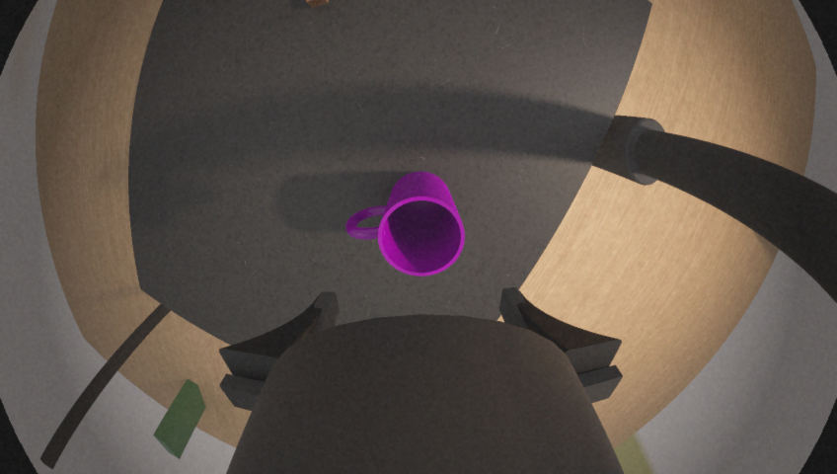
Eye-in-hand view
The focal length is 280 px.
The forward distance from the fingertips along the gripper's axis to the mug is 8.1 in.
Measured along the approach axis, the fingertips are short of pixel <370, 191> by 8.2 in.
Along the tool axis, pixel <339, 67> sits beyond the tool tip by 8.2 in.
In the tool frame, pixel <548, 53> is offset from the fingertips by 5.7 in to the right, 6.4 in up and 8.1 in forward.
To aim the arm at pixel <339, 67>, jog it 3.2 in to the left and 5.3 in up.
The lateral shift required before the jaws line up with pixel <370, 191> is 2.0 in to the left.
